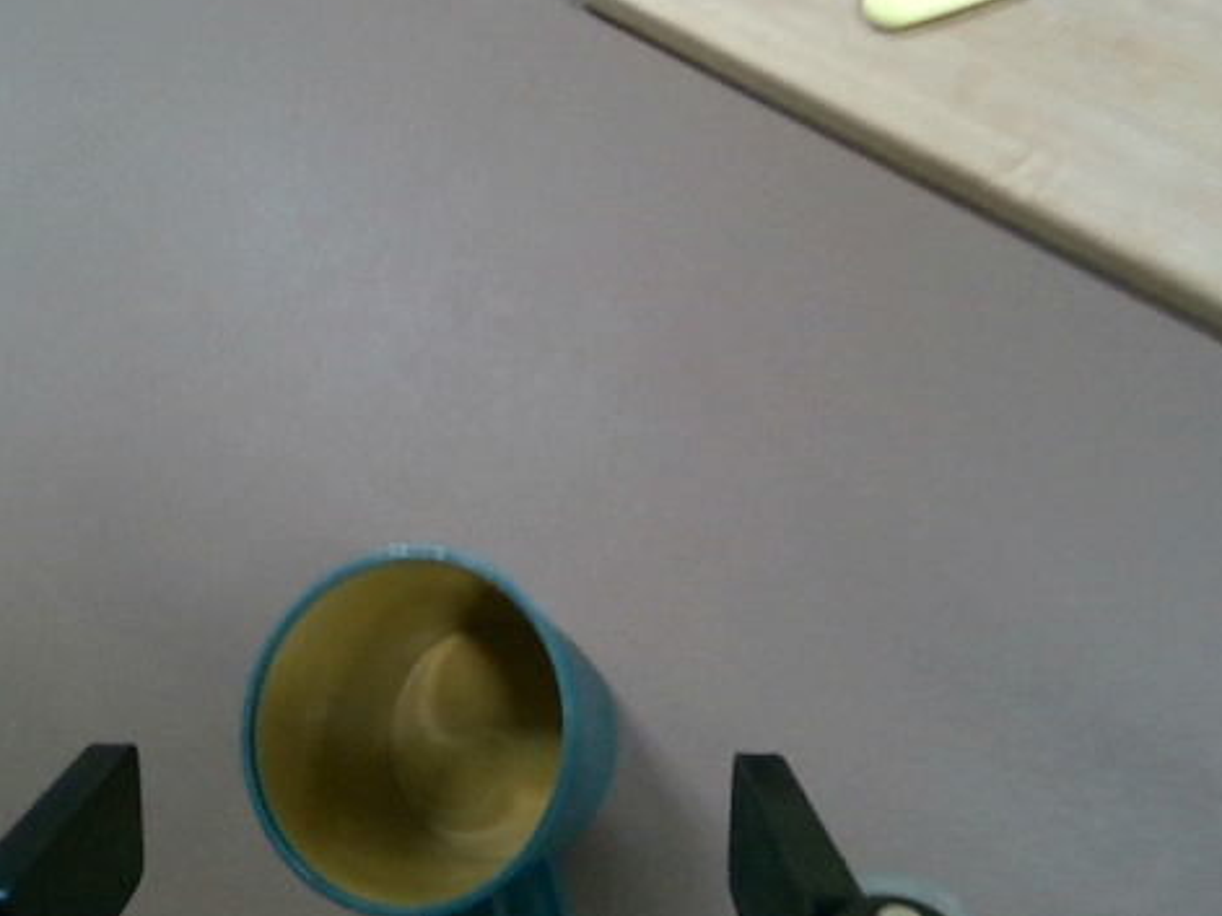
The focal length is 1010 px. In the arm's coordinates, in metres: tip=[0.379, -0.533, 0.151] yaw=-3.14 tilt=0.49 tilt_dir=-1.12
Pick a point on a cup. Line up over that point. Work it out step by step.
Cup: at (426, 725)
Going straight down, the gripper lands at: (576, 799)
Error right in the picture ≈ -0.052 m
Error up in the picture ≈ 0.023 m
Picture right, in the arm's axes = (cos(yaw), sin(yaw)) = (cos(-3.14), sin(-3.14)) = (-1.000, -0.002)
Picture up, in the arm's axes = (-sin(yaw), cos(yaw)) = (0.002, -1.000)
Move = error right × picture right + error up × picture up = -0.052 × (-1.000, -0.002) + 0.023 × (0.002, -1.000) = (0.052, -0.023) m
Goal = tip + move = (0.379, -0.533) + (0.052, -0.023) = (0.431, -0.556) m
Distance to move = √(0.052² + (-0.023)²) = 0.057 m
Lined up to begin with (within 0.02 m)? 0.057 ≥ 0.02, so no
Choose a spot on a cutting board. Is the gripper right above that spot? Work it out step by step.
Cutting board: at (1129, 110)
Going straight down, the gripper lands at: (576, 799)
Error right in the picture ≈ 0.189 m
Error up in the picture ≈ 0.207 m
Picture right, in the arm's axes = (cos(yaw), sin(yaw)) = (cos(-3.14), sin(-3.14)) = (-1.000, -0.002)
Picture up, in the arm's axes = (-sin(yaw), cos(yaw)) = (0.002, -1.000)
Move = error right × picture right + error up × picture up = 0.189 × (-1.000, -0.002) + 0.207 × (0.002, -1.000) = (-0.189, -0.207) m
Goal = tip + move = (0.379, -0.533) + (-0.189, -0.207) = (0.190, -0.740) m
Distance to move = √((-0.189)² + (-0.207)²) = 0.280 m
Lined up (within 0.02 m)? 0.280 ≥ 0.02, so no
